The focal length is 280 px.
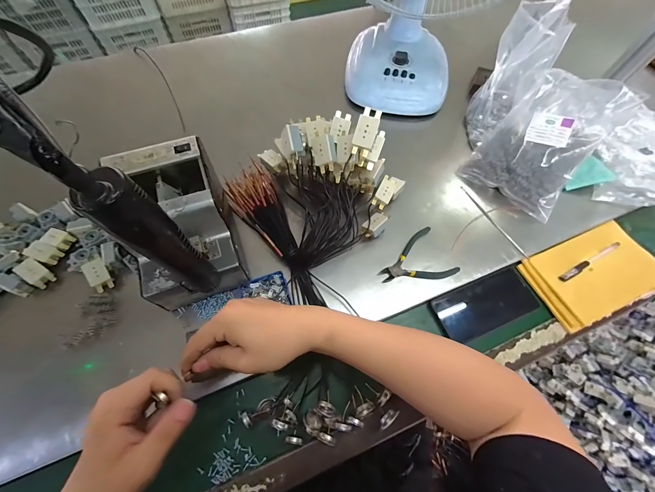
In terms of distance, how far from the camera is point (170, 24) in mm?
1683

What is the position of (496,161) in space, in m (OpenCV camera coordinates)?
(0.315, -0.157, 0.519)

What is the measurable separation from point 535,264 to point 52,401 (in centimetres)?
104.8

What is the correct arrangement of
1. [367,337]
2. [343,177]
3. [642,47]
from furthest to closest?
1. [642,47]
2. [343,177]
3. [367,337]

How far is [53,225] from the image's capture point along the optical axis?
46.0cm

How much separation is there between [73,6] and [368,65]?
1.912 m

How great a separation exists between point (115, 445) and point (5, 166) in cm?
85.3

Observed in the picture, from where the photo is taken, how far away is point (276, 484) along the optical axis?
34.7cm

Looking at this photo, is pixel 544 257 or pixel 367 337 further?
pixel 544 257

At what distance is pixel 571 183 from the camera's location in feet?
1.776

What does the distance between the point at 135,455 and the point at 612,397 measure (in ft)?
3.433

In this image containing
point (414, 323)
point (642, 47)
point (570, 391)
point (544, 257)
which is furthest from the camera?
point (570, 391)

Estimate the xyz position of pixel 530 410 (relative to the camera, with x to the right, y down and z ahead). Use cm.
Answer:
(18.6, 15.1, 25.5)

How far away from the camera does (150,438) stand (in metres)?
0.232

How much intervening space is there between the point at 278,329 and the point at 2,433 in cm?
82.1

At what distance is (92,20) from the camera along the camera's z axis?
1.555m

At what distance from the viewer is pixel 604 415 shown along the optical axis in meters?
0.711

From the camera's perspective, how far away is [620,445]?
688 mm

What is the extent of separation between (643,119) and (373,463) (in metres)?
0.892

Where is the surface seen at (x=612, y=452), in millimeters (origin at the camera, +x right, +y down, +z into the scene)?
(707, 513, 692)

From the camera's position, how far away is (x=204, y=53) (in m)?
0.668

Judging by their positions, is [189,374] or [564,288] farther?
[564,288]

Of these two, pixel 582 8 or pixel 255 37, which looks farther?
pixel 582 8
